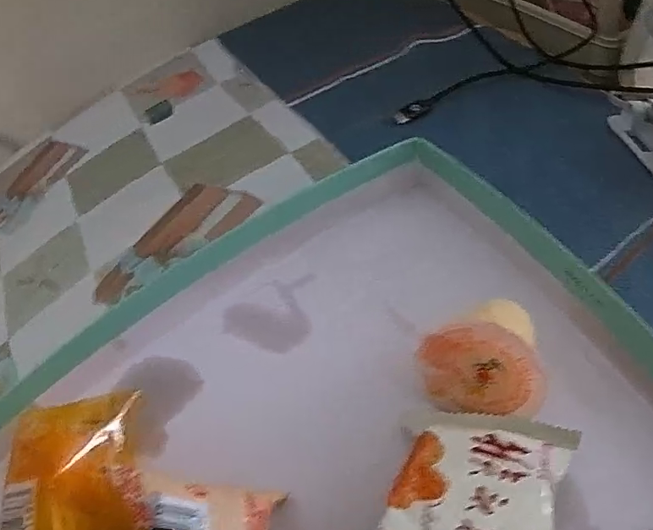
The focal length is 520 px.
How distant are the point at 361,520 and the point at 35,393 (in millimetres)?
161

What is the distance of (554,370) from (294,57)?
12.26 inches

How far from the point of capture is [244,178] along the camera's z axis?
302mm

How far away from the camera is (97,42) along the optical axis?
0.399 m

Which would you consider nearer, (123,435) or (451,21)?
(123,435)

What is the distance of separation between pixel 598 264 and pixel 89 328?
0.239 m

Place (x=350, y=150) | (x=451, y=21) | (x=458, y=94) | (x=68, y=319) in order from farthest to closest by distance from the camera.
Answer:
(x=451, y=21)
(x=458, y=94)
(x=350, y=150)
(x=68, y=319)

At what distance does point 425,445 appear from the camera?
161mm

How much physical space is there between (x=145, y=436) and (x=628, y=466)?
0.663 feet

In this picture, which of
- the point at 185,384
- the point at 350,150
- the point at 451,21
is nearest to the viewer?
the point at 185,384

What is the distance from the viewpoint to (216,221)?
11.17 inches

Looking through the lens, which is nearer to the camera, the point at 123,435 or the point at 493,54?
the point at 123,435

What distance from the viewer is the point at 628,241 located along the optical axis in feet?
0.763

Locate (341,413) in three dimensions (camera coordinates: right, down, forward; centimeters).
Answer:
(0.5, 5.9, 20.0)

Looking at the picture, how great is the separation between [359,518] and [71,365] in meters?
0.148

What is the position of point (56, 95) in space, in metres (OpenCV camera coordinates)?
(-0.242, -0.162, 0.405)

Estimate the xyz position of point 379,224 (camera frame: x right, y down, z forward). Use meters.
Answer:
(0.026, -0.020, 0.259)

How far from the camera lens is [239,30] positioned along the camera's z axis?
17.61 inches

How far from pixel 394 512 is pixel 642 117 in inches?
11.21

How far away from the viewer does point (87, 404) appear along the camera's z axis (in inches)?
7.56

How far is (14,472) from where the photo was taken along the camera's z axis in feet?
0.552

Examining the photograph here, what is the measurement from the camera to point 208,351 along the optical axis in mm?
231

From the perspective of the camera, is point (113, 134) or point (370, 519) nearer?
point (370, 519)
